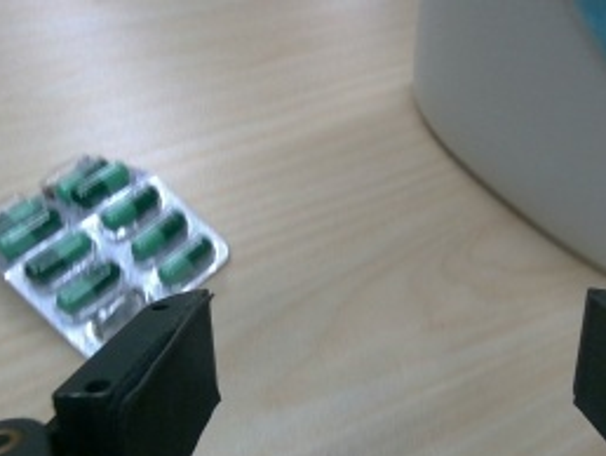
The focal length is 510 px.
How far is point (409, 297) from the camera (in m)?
0.173
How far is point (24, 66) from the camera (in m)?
0.242
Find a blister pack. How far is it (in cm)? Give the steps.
Pixel: (95, 252)
Opposite edges: (37, 310), (159, 179)
Size in pixels = sqrt((159 - 37)^2 + (310 - 179)^2) = 179 px
Actual size ≈ 5.8 cm
Depth = focal length * actual size / size in pixels = 510 * 5.8 / 179 = 16.5 cm
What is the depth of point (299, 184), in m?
0.203
